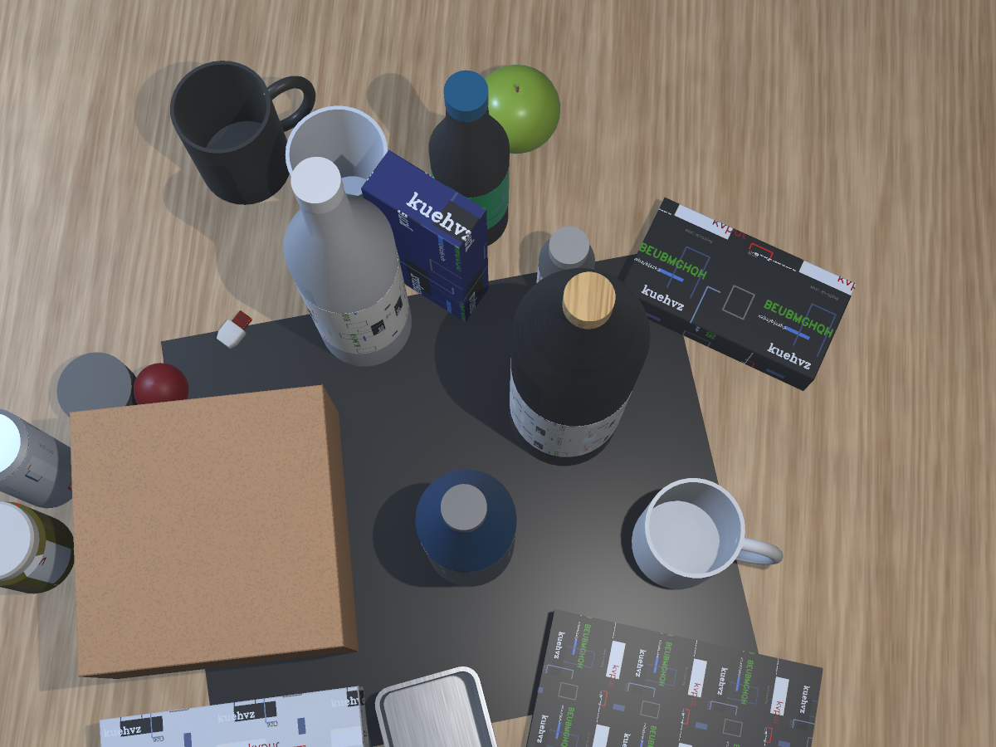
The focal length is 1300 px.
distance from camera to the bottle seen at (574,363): 79 cm.
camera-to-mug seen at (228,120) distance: 110 cm.
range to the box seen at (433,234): 90 cm.
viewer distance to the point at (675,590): 102 cm.
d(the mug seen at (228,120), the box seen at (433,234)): 30 cm.
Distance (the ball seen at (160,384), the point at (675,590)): 43 cm.
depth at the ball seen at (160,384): 101 cm.
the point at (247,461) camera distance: 94 cm.
